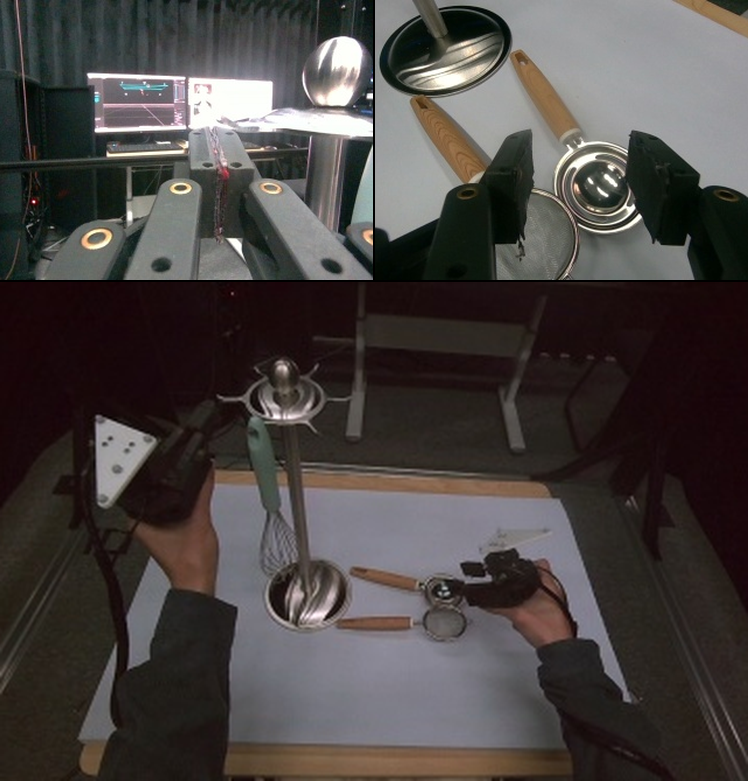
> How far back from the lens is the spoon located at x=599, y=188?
I'd say 19.0 centimeters.
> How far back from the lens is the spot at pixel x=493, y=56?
I'd say 27.3 centimeters.
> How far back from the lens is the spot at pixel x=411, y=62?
I'd say 27.0 centimeters.
